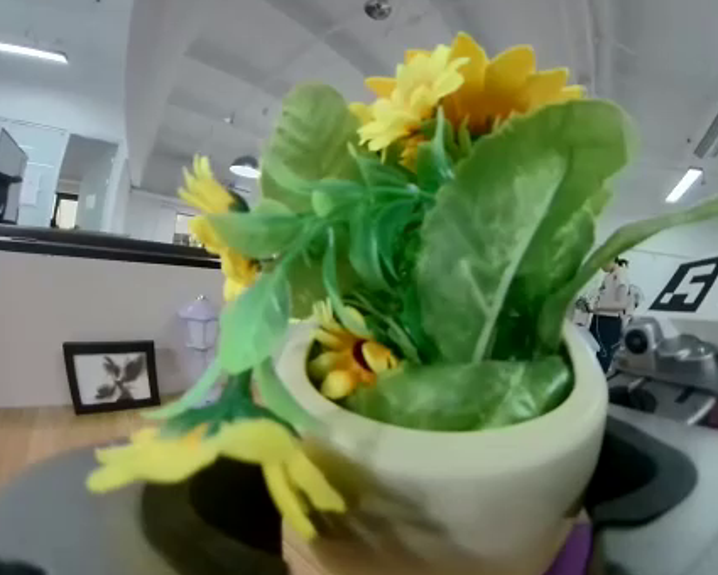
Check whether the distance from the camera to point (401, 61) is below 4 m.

Yes

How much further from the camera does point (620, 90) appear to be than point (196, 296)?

Around 0.91 m

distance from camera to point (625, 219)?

Around 2.98 m

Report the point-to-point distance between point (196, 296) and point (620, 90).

Around 3.81 m

